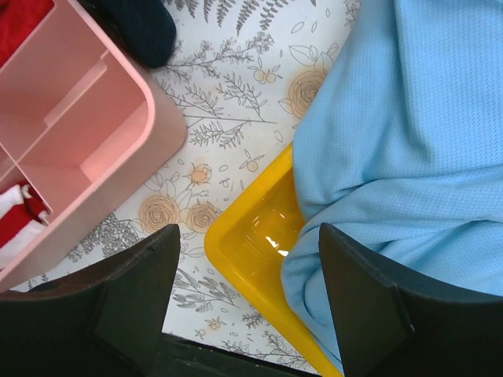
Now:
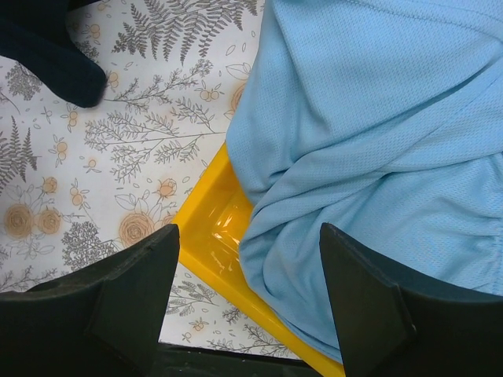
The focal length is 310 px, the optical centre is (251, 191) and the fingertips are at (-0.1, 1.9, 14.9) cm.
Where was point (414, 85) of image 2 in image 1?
out of view
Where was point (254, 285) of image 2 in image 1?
[294, 304]
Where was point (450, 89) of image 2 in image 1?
out of view
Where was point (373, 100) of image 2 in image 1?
[497, 139]
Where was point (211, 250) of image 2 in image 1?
[244, 252]
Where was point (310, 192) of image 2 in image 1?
[382, 221]
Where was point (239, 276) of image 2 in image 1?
[275, 288]
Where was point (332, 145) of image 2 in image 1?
[426, 177]
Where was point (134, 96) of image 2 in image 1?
[175, 62]
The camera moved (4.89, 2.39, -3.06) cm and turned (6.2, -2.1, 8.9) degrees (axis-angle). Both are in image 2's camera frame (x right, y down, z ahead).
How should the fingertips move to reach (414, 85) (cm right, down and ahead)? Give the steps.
Match in image 1: out of view, so can't triangulate
Estimated depth ≈ 16.6 cm
Right of the camera ≈ 8.9 cm
Down from the camera ≈ -5.8 cm
From the fingertips = (right, down, depth) − fingertips = (8.9, -5.8, 16.6) − (-0.1, 1.9, 14.9) = (9.0, -7.7, 1.7) cm
Between the fingers? no
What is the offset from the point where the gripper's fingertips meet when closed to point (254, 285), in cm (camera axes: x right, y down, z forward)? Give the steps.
Match in image 1: (294, 304)
Lens distortion: small
With the camera's turn undone = (294, 304) rotated by (-6.2, 2.1, -8.9) degrees = (328, 335)
Shift in x = 328 − 254 = 74 px
Pixels from centre = 328 − 251 = 77 px
Depth = (focal length × move right − pixels from centre × move ahead) ÷ shift = (310 × 4.89 − 77 × (-3.06)) ÷ 74 = (1515.9 − (-235.62)) ÷ 74 = 1751.52 ÷ 74 = 23.7 cm
Right of the camera = (x − centre x) × depth ÷ focal length = (254 − 251) × 23.7 ÷ 310 = 0.2 cm
Down from the camera = (y − centre y) × depth ÷ focal length = (285 − 191) × 23.7 ÷ 310 = 7.2 cm
From the fingertips = (right, down, depth) − fingertips = (0.2, 7.2, 23.7) − (-0.1, 1.9, 14.9) = (0.3, 5.3, 8.8) cm
Between the fingers? no
